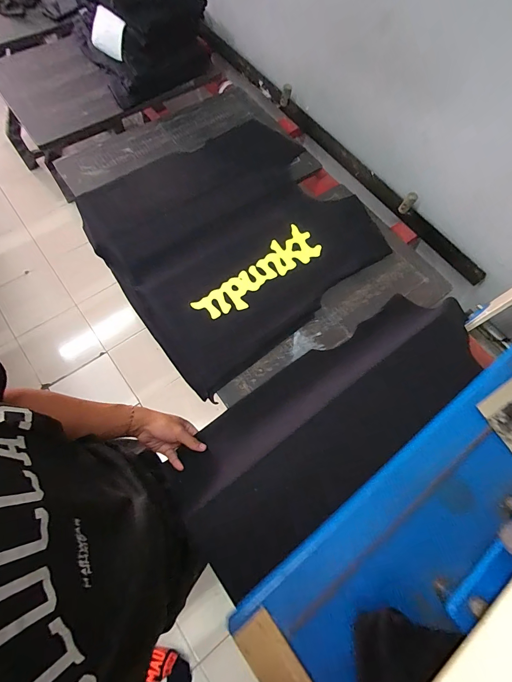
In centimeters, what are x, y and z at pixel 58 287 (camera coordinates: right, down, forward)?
(-111.4, -30.0, 185.0)

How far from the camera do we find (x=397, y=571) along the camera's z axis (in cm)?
40.8

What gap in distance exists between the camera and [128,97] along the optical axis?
1.042 meters

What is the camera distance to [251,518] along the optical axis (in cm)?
55.3

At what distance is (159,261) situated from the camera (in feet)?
2.646

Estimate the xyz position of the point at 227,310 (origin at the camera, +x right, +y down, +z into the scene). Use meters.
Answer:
(-0.065, -0.068, 0.745)

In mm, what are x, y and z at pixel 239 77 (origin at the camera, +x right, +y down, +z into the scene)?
(-58, -897, 1127)

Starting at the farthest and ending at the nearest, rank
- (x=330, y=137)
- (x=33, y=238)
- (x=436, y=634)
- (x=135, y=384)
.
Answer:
(x=33, y=238) → (x=135, y=384) → (x=330, y=137) → (x=436, y=634)

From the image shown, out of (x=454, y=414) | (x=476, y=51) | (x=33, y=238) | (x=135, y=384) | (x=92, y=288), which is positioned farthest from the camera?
(x=33, y=238)

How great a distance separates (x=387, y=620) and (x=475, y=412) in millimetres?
302

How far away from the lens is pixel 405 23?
0.707 meters

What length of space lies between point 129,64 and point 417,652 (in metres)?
1.512

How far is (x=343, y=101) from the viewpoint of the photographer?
35.83 inches

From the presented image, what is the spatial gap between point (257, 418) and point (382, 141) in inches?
32.25

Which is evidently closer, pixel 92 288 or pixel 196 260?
pixel 196 260

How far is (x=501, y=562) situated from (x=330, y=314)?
1.639 ft

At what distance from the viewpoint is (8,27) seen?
4.211 ft

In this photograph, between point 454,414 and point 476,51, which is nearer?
point 454,414

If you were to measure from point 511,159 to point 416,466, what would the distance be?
738 mm

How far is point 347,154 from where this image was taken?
97.2cm

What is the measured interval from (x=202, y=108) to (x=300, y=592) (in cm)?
120.9

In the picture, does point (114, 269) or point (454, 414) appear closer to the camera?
point (454, 414)

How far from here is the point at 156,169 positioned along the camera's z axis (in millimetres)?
944
